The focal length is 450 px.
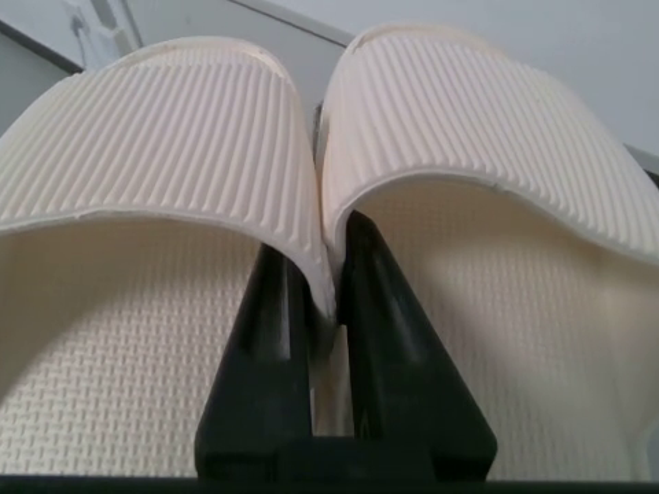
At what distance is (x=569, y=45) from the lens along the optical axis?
0.978 ft

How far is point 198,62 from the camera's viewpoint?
159 millimetres

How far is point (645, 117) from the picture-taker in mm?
267

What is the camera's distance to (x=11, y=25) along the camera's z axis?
1529mm

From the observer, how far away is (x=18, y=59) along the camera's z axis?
61.71 inches

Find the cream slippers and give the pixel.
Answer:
[168,179]

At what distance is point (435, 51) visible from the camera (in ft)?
0.453

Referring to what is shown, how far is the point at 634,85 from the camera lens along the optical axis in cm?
27.9

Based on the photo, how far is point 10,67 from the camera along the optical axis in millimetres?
1552
